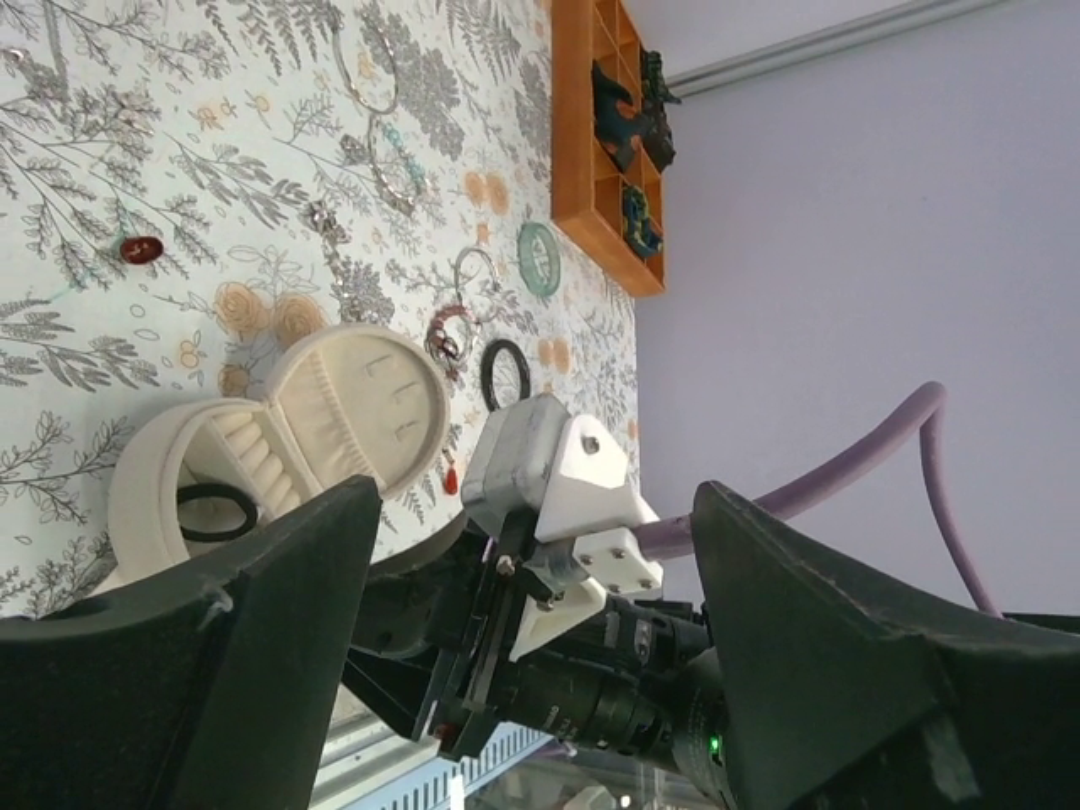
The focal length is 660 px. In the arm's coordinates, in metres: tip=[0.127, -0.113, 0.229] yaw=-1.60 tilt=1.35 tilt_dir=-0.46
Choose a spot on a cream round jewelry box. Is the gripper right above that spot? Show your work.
Cream round jewelry box: at (355, 404)
Where the gripper would land: (24, 519)
Gap right in the picture: about 0.128 m
Gap up in the picture: about 0.068 m
Picture right, in the arm's axes = (cos(yaw), sin(yaw)) = (cos(-1.60), sin(-1.60)) = (-0.029, -1.000)
Picture up, in the arm's axes = (-sin(yaw), cos(yaw)) = (1.000, -0.029)
Move = gap right * picture right + gap up * picture up = 0.128 * (-0.029, -1.000) + 0.068 * (1.000, -0.029) = (0.064, -0.130) m
Goal = tip + move = (0.127, -0.113) + (0.064, -0.130) = (0.191, -0.243) m
Distance to move = sqrt(0.064^2 + (-0.130)^2) = 0.145 m
Lined up (within 0.02 m)? 0.145 >= 0.02, so no
